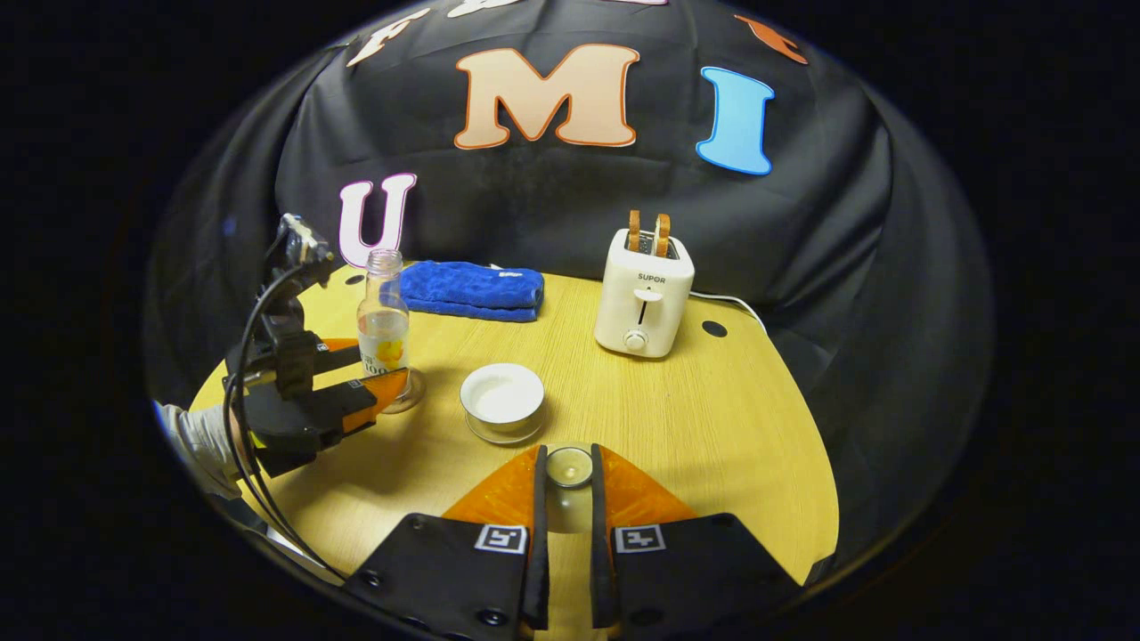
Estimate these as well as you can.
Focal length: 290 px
(1) Do you think the white toaster is narrow enough for the gripper fingers if they open to 10 inches?
(a) No
(b) Yes
Solution: (b) Yes
(2) In the picture, would the white toaster be moved right or left to get to the bottle?
(a) right
(b) left
Solution: (b) left
(3) Going by the photo, to move the blue towel at x=445, y=288 to where the white toaster is, would you go right or left?
(a) right
(b) left
Solution: (a) right
(4) Okay, so there's the blue towel at x=445, y=288. Is the white toaster farther from the camera than that, or closer?
(a) closer
(b) farther
Solution: (a) closer
(5) Would getting the white toaster to the bottle involve moving it closer to the camera or farther from the camera?
(a) closer
(b) farther
Solution: (a) closer
